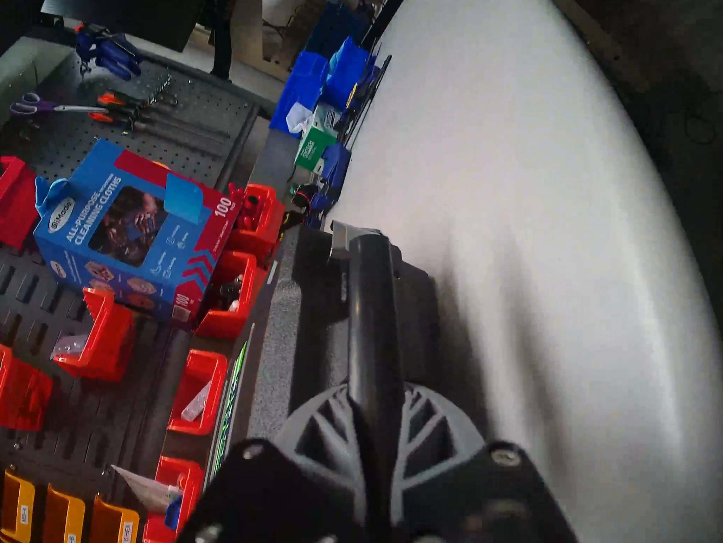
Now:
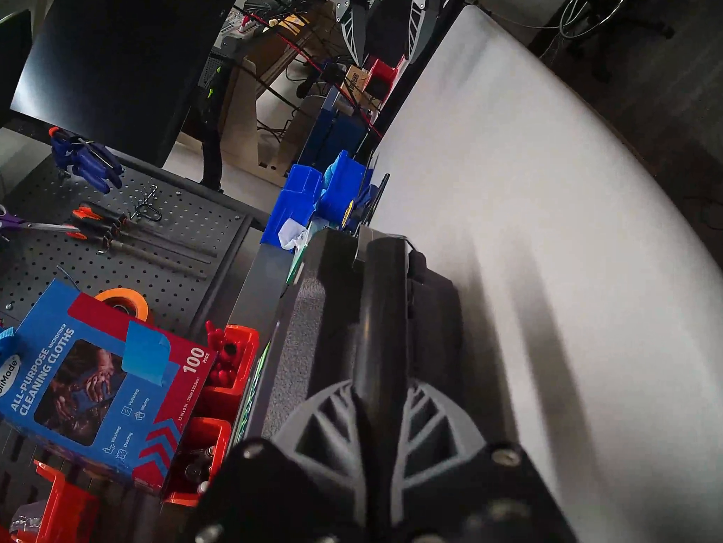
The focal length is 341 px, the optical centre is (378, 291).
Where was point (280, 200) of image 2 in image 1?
[289, 84]
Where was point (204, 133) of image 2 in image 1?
[215, 22]
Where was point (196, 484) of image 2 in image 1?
[230, 300]
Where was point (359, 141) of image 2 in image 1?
[363, 32]
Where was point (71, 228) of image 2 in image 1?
[100, 109]
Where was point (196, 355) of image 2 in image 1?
[224, 204]
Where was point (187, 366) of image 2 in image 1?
[217, 211]
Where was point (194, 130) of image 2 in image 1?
[208, 20]
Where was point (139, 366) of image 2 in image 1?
[178, 208]
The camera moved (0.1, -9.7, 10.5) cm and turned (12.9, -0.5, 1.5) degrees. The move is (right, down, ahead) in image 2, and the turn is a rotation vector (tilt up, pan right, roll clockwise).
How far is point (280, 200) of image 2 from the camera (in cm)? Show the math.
Same point in image 1: (289, 84)
Lens distortion: too large to triangulate
Depth by eye ≈ 70.5 cm
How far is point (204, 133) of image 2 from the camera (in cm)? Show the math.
Same point in image 1: (215, 22)
Lens distortion: too large to triangulate
Depth by eye ≈ 71.5 cm
